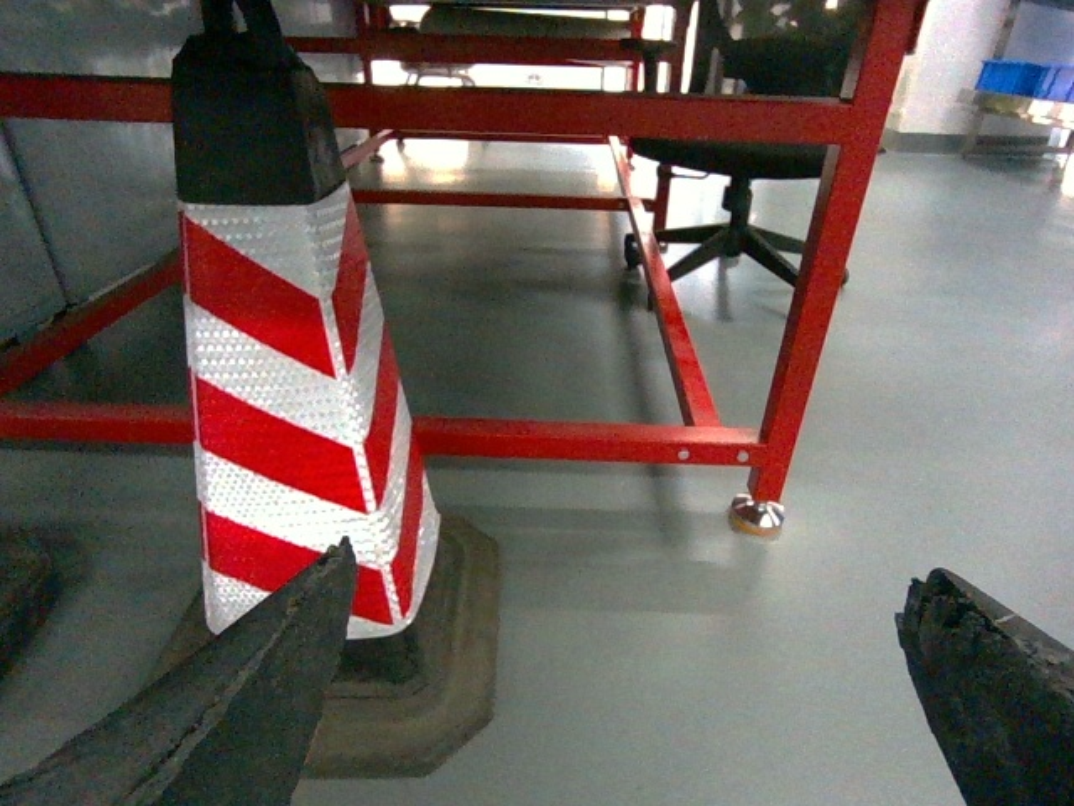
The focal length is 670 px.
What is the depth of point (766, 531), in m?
0.94
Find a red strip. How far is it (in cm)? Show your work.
Pixel: (237, 289)
Endpoints: (185, 256), (328, 346)
Span in the image = sqrt((328 - 185)**2 + (346 - 256)**2) = 169 px
Physical span ~ 12.1 cm
Distance from the camera = focal length * physical span / span in the image = 670 * 12.1 / 169 = 48.0 cm
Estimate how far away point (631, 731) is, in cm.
68.9
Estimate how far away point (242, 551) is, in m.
0.60
